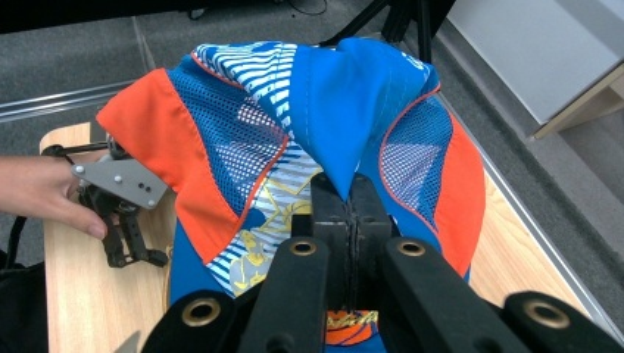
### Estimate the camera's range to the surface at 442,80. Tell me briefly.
The surface at 442,80 is at a depth of 147.1 cm.

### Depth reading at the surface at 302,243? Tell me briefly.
The scene depth at the surface at 302,243 is 7.4 cm.

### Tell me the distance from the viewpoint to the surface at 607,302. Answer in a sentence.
The camera's distance to the surface at 607,302 comes out to 106.0 cm.

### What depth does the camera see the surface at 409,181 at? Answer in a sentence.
Seen from the camera, the surface at 409,181 lies at a depth of 13.3 cm.

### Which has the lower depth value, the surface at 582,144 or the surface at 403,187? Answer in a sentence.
Out of the surface at 582,144 and the surface at 403,187, closest to the camera is the surface at 403,187.

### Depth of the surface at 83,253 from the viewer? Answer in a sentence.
The surface at 83,253 has a depth from the camera of 36.7 cm.

